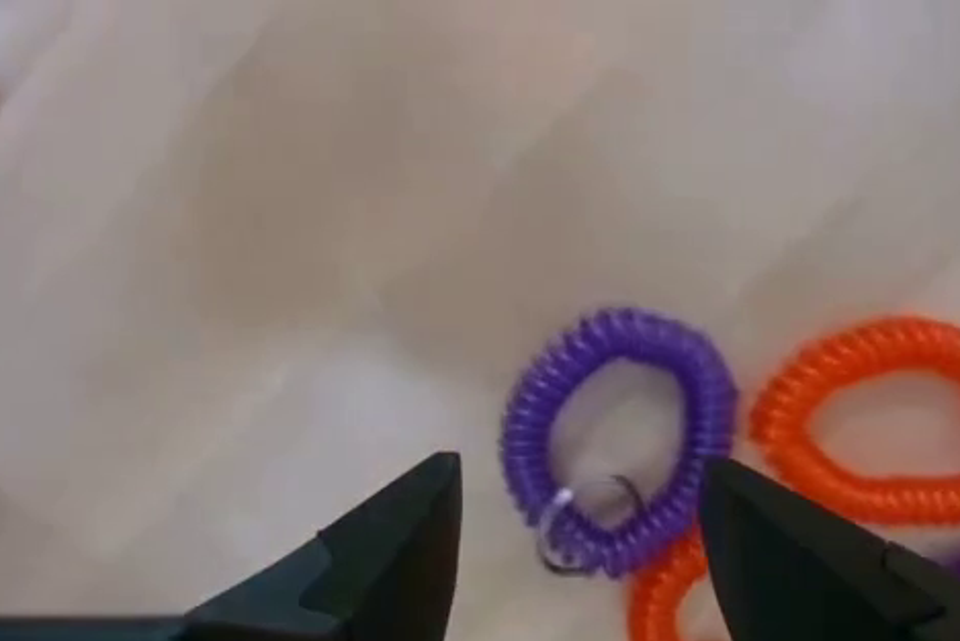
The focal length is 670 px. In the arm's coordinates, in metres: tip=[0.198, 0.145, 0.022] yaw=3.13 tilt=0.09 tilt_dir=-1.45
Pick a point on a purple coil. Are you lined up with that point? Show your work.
Purple coil: at (621, 431)
Where the gripper would land: (583, 424)
Gap right in the picture ~ 0.008 m
Gap up in the picture ~ -0.001 m
Picture right, in the arm's axes = (cos(yaw), sin(yaw)) = (cos(3.13), sin(3.13)) = (-1.000, 0.012)
Picture up, in the arm's axes = (-sin(yaw), cos(yaw)) = (-0.012, -1.000)
Move = gap right * picture right + gap up * picture up = 0.008 * (-1.000, 0.012) + (-0.001) * (-0.012, -1.000) = (-0.008, 0.001) m
New position = tip + move = (0.198, 0.145) + (-0.008, 0.001) = (0.190, 0.146) m
Distance to move = sqrt((-0.008)**2 + 0.001**2) = 0.008 m
Lined up (within 0.02 m)? 0.008 < 0.02, so yes
